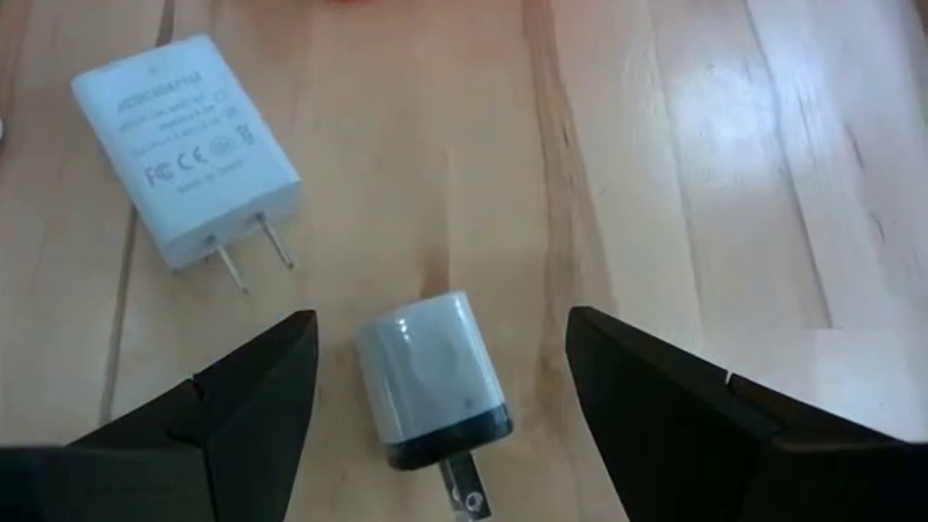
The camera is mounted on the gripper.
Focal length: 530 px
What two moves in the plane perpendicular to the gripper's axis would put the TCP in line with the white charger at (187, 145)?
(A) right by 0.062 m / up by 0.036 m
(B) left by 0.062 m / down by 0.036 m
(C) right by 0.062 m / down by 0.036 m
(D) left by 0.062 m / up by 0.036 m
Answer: D
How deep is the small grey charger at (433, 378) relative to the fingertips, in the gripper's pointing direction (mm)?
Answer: 9 mm
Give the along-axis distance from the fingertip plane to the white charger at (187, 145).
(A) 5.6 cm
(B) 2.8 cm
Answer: B
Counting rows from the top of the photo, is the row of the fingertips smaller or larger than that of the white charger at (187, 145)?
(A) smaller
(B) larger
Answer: B
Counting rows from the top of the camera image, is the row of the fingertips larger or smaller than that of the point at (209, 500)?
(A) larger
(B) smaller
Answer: B
